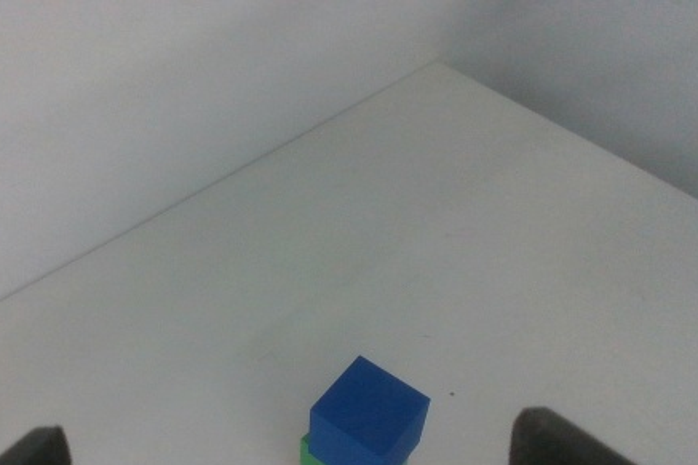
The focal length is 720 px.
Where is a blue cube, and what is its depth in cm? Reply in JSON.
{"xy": [366, 416], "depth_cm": 39.6}
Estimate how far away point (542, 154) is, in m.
0.807
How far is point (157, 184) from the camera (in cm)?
69.3
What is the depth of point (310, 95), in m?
0.752
